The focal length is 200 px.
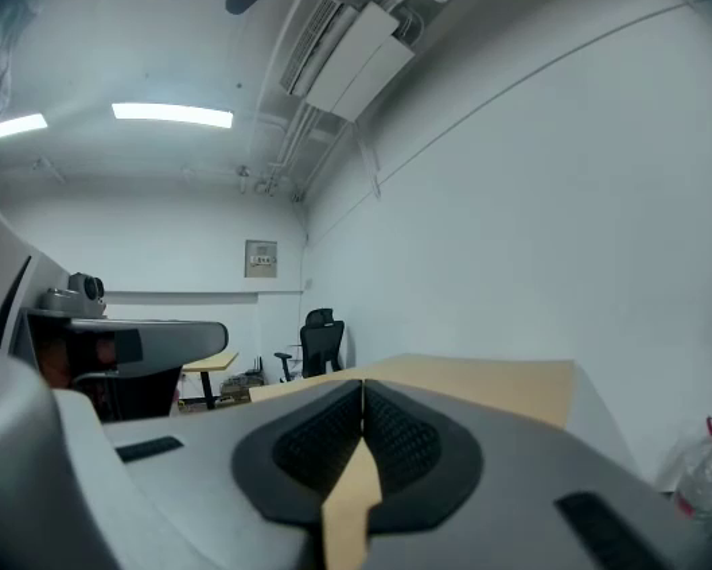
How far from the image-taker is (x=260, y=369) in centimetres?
221.5

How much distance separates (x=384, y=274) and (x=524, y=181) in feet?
3.319

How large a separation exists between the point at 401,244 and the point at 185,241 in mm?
2410

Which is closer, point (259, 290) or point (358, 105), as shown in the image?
point (358, 105)

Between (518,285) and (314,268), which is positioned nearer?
(518,285)

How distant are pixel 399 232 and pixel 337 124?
5.009 feet

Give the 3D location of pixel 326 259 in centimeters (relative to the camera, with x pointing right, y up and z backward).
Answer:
(-32.6, 28.0, -221.0)

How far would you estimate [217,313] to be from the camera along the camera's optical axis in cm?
212.9

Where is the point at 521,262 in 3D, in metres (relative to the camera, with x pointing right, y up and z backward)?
(0.689, 0.094, -0.700)

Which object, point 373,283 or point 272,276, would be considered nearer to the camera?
point 373,283

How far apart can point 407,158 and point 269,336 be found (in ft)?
7.786

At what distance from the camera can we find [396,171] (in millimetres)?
1308

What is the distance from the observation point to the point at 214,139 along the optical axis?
5.509 ft

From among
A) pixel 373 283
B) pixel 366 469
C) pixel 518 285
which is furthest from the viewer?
pixel 373 283

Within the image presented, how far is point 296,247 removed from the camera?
8.851 ft

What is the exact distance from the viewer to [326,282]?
7.279 ft

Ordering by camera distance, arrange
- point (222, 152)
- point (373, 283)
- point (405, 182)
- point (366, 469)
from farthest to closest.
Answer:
point (222, 152) → point (373, 283) → point (405, 182) → point (366, 469)

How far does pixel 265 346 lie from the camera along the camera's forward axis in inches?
92.82

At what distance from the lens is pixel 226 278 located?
2.201 m

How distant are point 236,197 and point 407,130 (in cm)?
223.4

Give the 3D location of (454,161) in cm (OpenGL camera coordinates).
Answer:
(53.0, 67.4, -93.2)

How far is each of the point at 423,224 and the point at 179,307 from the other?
2.590 meters

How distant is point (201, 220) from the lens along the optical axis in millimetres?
2080
